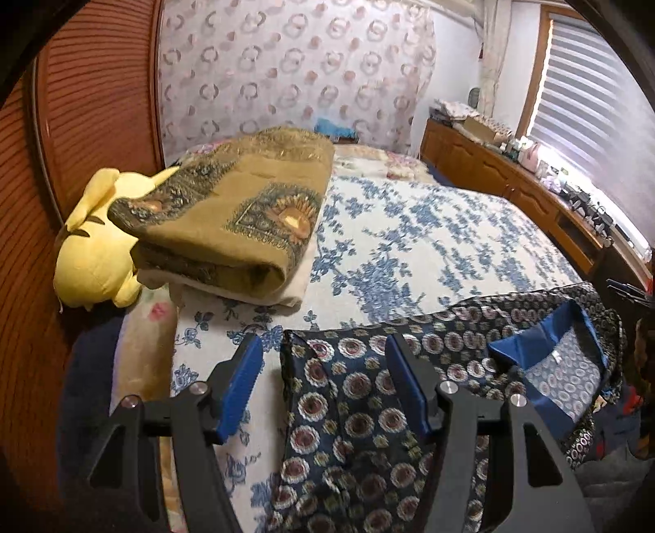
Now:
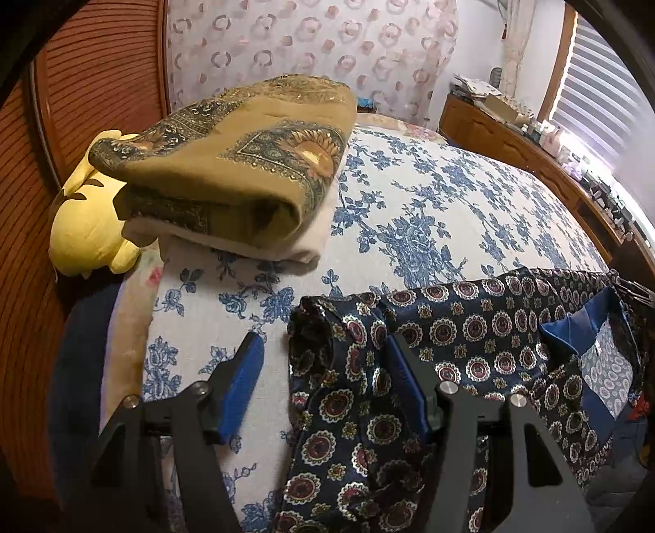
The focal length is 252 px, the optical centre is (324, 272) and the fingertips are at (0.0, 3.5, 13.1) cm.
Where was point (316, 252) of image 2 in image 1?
[298, 298]
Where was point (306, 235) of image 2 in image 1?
[290, 285]
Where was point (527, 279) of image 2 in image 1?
[472, 308]
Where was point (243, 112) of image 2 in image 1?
[235, 173]
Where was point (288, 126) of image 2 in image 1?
[273, 192]
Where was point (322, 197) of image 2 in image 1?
[302, 254]
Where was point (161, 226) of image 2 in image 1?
[176, 278]
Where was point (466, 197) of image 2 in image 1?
[431, 235]
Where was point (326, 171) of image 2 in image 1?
[304, 233]
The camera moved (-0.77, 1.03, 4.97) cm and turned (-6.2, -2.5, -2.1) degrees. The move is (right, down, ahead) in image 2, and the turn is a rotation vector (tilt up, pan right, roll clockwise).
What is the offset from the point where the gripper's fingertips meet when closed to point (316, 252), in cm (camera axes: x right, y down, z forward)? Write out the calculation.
Match in image 1: (298, 298)
Lens distortion: small
Corrected for the turn = (298, 298) rotated by (6.2, 2.5, 2.1) degrees = (309, 270)
Disparity in y = 270 - 252 = 18 px
Pixels from centre = 270 - 272 = -2 px
Depth = (focal length · move down - pixels from centre · move ahead) / disparity = (252 · 1.03 - (-2) · 4.97) / 18 = (259.56 - (-9.94)) / 18 = 269.5 / 18 = 15.0 cm
Right of the camera = (x - centre x) · depth / focal length = (316 - 324) · 15.0 / 252 = -0.5 cm
Down from the camera = (y - centre y) · depth / focal length = (252 - 272) · 15.0 / 252 = -1.2 cm
Offset = (right, down, depth) - fingertips = (-0.5, -1.2, 15.0) - (0.0, 3.5, 13.1) = (-0.5, -4.7, 1.9) cm
Between the fingers? no
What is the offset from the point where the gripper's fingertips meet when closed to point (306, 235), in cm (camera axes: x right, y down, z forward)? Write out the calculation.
Match in image 1: (290, 285)
Lens distortion: small
Corrected for the turn = (290, 285) rotated by (6.2, 2.5, 2.1) degrees = (301, 257)
Disparity in y = 257 - 235 = 22 px
Pixels from centre = 257 - 272 = -15 px
Depth = (focal length · move down - pixels from centre · move ahead) / disparity = (252 · 1.03 - (-15) · 4.97) / 22 = (259.56 - (-74.55)) / 22 = 334.11 / 22 = 15.2 cm
Right of the camera = (x - centre x) · depth / focal length = (306 - 324) · 15.2 / 252 = -1.1 cm
Down from the camera = (y - centre y) · depth / focal length = (235 - 272) · 15.2 / 252 = -2.2 cm
Offset = (right, down, depth) - fingertips = (-1.1, -2.2, 15.2) - (0.0, 3.5, 13.1) = (-1.1, -5.7, 2.1) cm
Between the fingers? no
